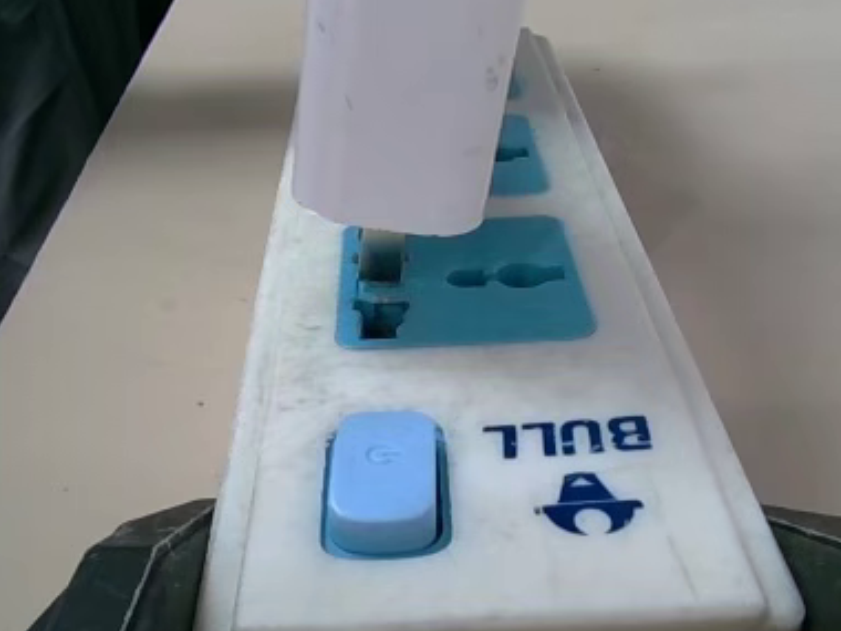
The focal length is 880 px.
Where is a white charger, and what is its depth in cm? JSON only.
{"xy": [403, 74], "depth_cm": 8.7}
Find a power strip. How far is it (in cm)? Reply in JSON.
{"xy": [492, 470], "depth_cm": 8.8}
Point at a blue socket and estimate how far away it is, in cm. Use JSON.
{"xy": [468, 284], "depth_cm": 11.6}
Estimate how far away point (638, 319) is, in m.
0.11
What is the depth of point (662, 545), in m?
0.08
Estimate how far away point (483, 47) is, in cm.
8.6
